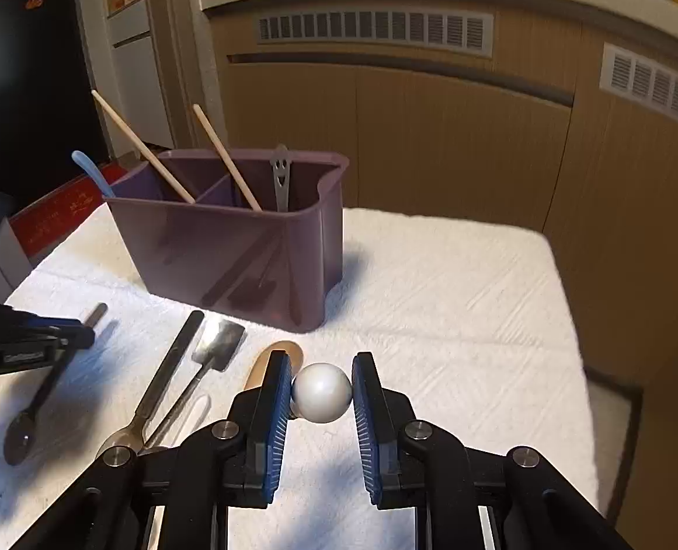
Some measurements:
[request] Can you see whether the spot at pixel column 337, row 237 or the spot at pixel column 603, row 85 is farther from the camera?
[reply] the spot at pixel column 603, row 85
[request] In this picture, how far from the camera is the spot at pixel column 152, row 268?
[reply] 279 millimeters
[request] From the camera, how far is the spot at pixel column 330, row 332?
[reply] 270 millimeters
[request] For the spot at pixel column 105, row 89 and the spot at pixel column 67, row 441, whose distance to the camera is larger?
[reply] the spot at pixel column 105, row 89
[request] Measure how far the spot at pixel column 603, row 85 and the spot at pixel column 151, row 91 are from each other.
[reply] 1898 millimeters
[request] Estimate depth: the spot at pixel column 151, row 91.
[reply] 1506 millimeters
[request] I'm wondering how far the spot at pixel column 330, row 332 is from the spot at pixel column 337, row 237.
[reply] 72 millimeters
